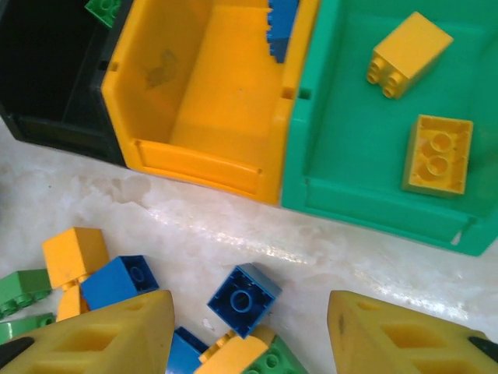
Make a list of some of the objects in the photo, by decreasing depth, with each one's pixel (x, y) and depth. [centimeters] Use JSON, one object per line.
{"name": "black plastic bin", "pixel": [54, 54], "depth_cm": 27.2}
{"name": "yellow plastic bin", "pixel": [193, 90], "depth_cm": 26.6}
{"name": "green toy block", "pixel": [12, 326], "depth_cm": 23.8}
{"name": "green toy block", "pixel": [19, 290], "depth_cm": 23.7}
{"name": "yellow toy block", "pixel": [71, 255], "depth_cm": 23.2}
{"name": "green plastic bin", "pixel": [345, 153], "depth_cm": 22.8}
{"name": "blue toy block", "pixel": [282, 15], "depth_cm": 22.6}
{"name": "yellow toy block", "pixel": [71, 304], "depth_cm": 22.5}
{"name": "blue toy block", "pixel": [124, 278], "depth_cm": 22.0}
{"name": "blue toy block", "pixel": [186, 349], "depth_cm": 21.7}
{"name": "yellow toy block", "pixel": [403, 57], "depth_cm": 20.0}
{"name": "yellow toy block", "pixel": [436, 159], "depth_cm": 19.5}
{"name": "yellow toy block", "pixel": [231, 354], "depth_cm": 19.4}
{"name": "blue toy block", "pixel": [247, 294], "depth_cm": 18.9}

